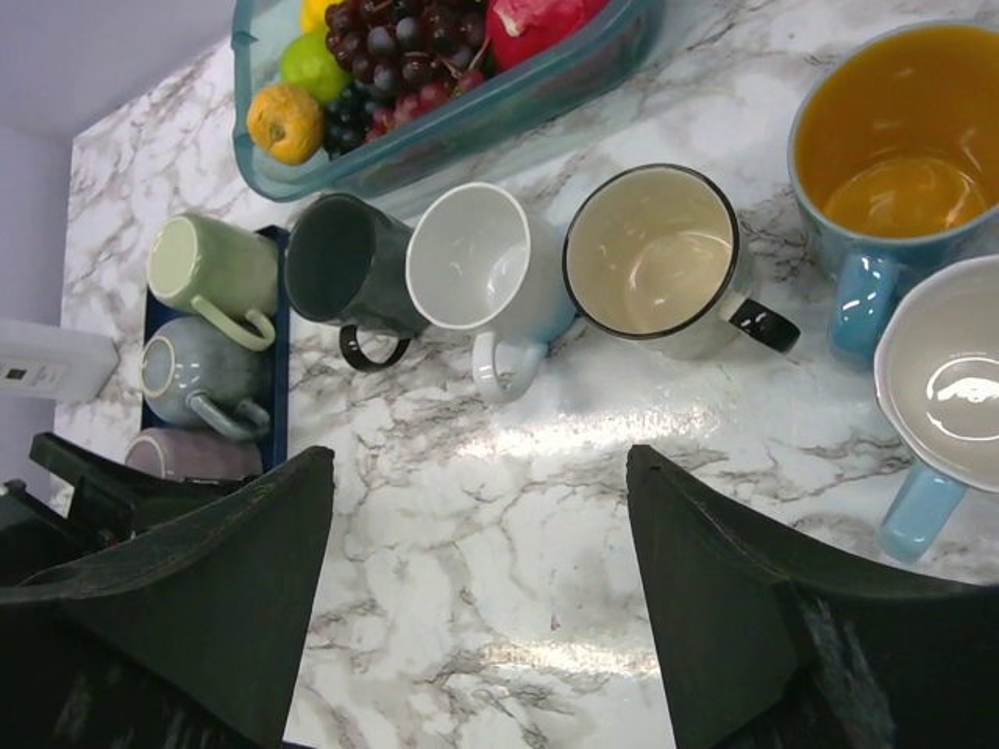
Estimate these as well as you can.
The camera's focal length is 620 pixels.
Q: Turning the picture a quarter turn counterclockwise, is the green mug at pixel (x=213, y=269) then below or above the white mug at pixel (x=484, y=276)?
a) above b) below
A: b
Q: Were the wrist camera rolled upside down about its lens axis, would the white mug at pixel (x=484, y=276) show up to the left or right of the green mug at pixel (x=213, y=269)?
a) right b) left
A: b
